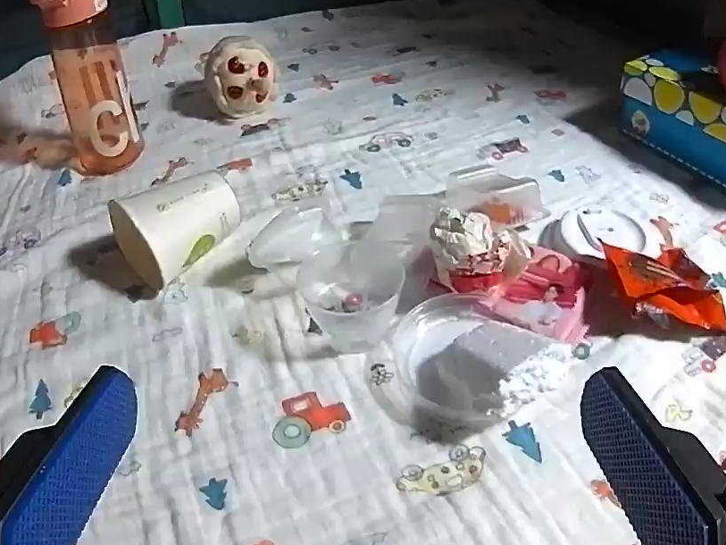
> Suppose a straight sweep across the picture passes the white paper cup at <164, 230> and then the white foam chunk at <501, 366>. Does it end on the right or left side?
a) right b) left
a
> Sweeping across the picture rightward, which of the white foam chunk at <501, 366> or the white paper cup at <164, 230> gets touched first?
a) the white foam chunk b) the white paper cup
b
> If you swept your eyes down from the top edge of the picture, which of the white foam chunk at <501, 366> or the white paper cup at <164, 230> would you come to first?
a) the white foam chunk b) the white paper cup
b
